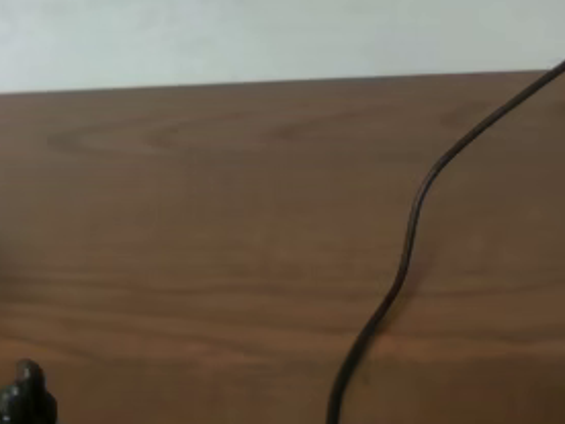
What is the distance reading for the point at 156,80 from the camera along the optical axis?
660 mm

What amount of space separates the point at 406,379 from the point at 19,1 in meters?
0.525

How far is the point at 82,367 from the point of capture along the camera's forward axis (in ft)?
1.165

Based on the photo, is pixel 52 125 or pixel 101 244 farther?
pixel 52 125

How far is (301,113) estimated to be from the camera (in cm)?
56.7

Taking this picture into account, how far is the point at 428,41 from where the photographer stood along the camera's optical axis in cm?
58.2

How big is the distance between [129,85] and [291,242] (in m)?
0.329

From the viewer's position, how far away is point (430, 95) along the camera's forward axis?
22.18 inches

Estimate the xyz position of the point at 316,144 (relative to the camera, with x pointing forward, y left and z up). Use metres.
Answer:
(0.517, -0.028, 0.053)

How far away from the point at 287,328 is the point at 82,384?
10.3 cm

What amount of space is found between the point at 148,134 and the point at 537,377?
0.388m

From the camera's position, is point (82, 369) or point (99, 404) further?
point (82, 369)

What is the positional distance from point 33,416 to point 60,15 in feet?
1.996

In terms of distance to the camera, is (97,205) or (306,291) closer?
(306,291)

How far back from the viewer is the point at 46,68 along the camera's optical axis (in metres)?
0.677

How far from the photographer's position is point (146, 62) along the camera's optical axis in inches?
25.60

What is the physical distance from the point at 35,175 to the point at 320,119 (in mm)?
226

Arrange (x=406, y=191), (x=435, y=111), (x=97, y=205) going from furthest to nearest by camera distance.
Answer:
(x=435, y=111), (x=97, y=205), (x=406, y=191)

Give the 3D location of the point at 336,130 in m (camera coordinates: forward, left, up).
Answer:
(0.532, -0.045, 0.066)

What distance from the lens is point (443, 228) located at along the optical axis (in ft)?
1.323

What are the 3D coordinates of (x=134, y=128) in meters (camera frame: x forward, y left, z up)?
(0.588, 0.125, 0.073)

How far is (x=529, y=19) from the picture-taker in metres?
0.552

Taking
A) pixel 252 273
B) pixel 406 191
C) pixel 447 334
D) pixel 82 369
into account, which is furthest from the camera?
pixel 406 191
